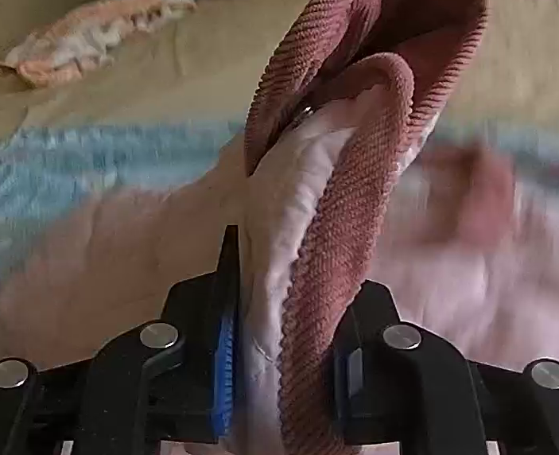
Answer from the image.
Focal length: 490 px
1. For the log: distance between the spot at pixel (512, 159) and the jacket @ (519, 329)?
I'd say 9.0 in.
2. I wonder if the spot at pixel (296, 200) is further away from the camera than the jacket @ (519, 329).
no
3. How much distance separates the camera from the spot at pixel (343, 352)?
About 3.3 in from the camera.
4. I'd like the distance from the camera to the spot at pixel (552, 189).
That's 16.2 in.
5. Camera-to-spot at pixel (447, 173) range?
17.0 in.
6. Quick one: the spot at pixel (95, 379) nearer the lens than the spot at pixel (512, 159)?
yes
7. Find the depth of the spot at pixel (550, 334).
10.4 in from the camera.
